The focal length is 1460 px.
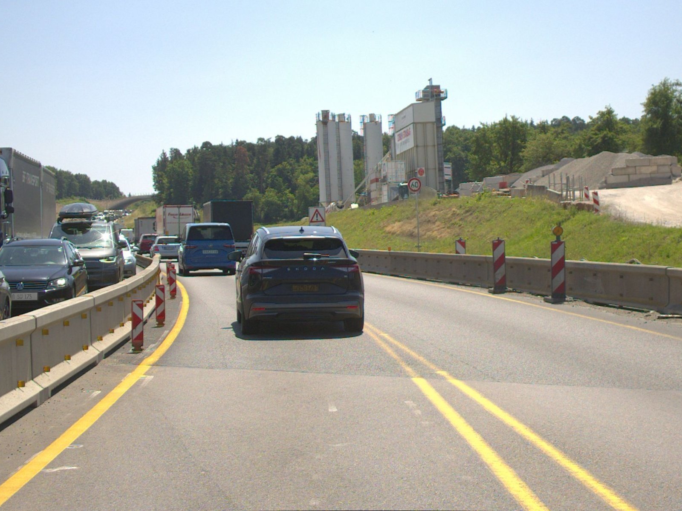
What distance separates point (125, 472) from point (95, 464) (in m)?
0.34

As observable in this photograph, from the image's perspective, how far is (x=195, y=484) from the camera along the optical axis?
8986mm

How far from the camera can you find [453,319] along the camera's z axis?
24.2 meters

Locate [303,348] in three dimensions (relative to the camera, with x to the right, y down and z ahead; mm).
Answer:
(-498, 1222, 19197)

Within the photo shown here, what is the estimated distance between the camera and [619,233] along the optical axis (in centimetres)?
6233

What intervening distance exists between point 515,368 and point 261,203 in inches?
2472

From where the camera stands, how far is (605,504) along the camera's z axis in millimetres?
8072

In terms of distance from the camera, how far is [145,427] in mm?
11736

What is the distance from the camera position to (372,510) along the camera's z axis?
8115 millimetres

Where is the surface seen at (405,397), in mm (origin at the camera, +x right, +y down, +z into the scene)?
(600, 1317, 13646)

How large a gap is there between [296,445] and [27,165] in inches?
1315

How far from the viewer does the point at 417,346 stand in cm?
1914

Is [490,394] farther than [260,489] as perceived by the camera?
Yes

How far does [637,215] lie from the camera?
68.5 m

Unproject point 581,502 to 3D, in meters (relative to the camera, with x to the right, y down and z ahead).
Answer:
(1.36, 1.38, 8.22)

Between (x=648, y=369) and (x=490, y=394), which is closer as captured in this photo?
(x=490, y=394)

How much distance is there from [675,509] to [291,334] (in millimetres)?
14055

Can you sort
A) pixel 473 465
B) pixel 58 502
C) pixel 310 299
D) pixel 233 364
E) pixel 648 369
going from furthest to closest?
pixel 310 299 → pixel 233 364 → pixel 648 369 → pixel 473 465 → pixel 58 502

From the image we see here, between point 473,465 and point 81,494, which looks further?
point 473,465

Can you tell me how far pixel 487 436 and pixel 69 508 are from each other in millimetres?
3638

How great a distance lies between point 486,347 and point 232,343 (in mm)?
3612

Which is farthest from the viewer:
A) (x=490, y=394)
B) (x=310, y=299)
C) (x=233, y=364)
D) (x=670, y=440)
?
(x=310, y=299)

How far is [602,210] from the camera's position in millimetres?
70349
